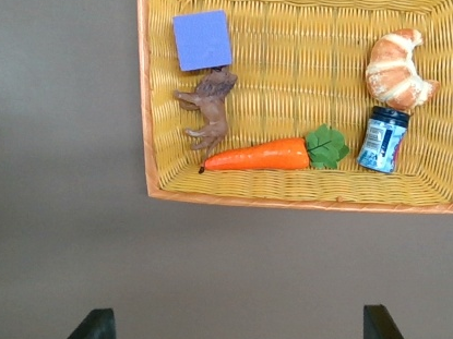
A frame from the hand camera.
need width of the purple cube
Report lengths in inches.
2.3 inches.

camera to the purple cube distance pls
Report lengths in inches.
18.8 inches.

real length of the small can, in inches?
3.1 inches.

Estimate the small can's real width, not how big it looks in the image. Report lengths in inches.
1.6 inches.

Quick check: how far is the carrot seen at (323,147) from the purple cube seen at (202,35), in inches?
7.8 inches.

